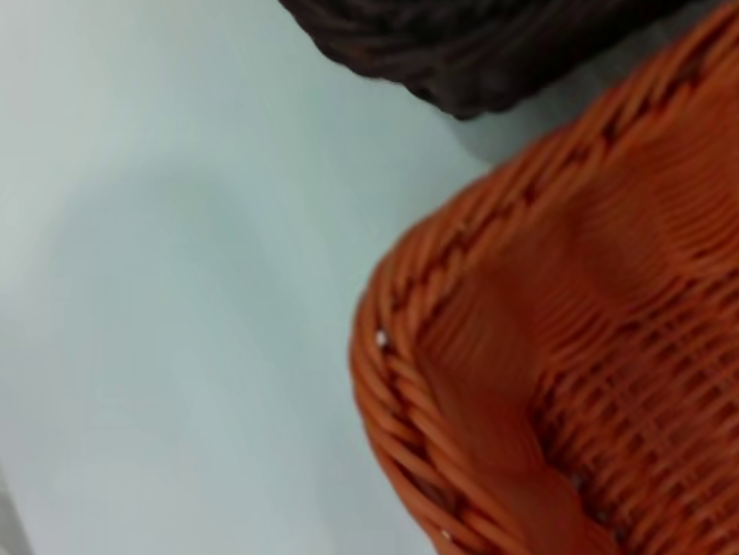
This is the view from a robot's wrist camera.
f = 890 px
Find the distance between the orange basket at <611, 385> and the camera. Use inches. 9.9 in.
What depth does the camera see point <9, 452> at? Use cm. The depth is 28.7 cm.
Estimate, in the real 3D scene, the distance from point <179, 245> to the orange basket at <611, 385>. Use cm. The distance is about 14.3 cm.
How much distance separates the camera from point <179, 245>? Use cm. I'd say 29.3 cm.
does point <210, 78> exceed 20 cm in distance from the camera yes
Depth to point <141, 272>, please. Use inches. About 11.5 in from the camera.
